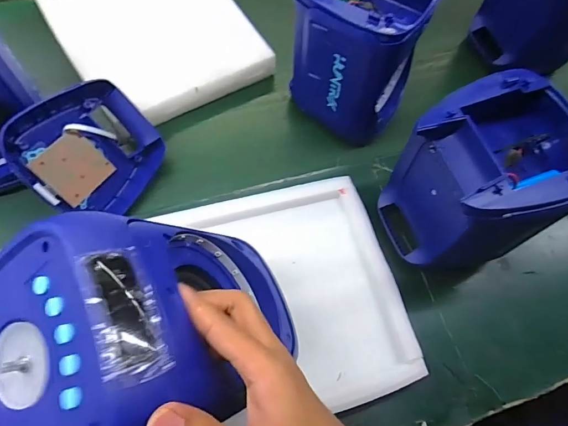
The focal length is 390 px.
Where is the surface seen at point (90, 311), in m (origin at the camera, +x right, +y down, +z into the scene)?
(-0.107, 0.055, 0.222)

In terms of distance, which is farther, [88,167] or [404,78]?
[404,78]

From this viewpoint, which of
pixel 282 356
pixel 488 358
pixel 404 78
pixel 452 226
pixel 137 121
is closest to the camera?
pixel 282 356

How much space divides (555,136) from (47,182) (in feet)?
2.057

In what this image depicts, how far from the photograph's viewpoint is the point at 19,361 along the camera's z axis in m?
0.248

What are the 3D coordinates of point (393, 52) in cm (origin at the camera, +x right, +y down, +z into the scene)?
(14.4, -20.9, 51.5)

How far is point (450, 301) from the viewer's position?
54.9 cm

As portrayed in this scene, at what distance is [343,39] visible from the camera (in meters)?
0.508

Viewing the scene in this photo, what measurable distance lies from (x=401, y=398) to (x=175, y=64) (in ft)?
2.036

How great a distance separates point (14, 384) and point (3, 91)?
375mm

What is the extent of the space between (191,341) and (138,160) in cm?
41.8

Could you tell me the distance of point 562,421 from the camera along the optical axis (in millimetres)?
974

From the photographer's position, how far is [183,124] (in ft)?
2.242

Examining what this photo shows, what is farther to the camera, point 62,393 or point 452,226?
point 452,226

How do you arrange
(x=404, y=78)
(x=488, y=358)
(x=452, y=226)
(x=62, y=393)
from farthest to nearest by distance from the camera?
(x=404, y=78)
(x=488, y=358)
(x=452, y=226)
(x=62, y=393)

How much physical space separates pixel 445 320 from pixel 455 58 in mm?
588

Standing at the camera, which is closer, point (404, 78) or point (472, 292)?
point (472, 292)

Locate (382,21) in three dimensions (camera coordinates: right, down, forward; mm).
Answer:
(121, -233, 485)

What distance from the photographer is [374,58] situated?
1.670 ft

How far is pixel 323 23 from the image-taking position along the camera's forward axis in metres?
0.512

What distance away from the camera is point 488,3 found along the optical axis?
74.3 centimetres

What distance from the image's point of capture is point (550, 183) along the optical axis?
15.44 inches

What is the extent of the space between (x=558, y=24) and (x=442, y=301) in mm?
521
